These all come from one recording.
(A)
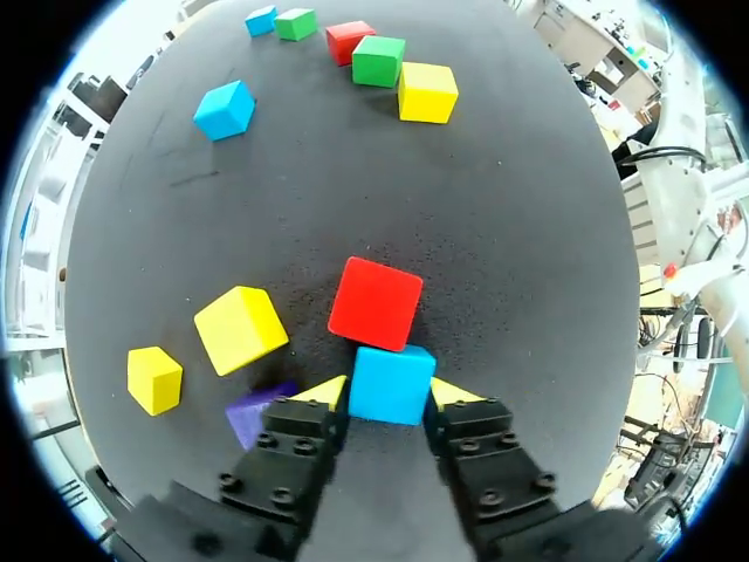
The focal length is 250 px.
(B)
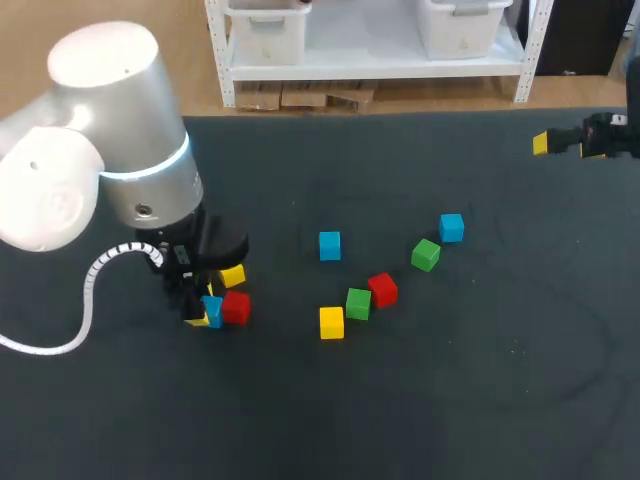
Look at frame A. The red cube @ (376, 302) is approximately 3.1 cm in width.
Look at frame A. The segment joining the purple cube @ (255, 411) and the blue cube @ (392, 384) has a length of 6.0 cm.
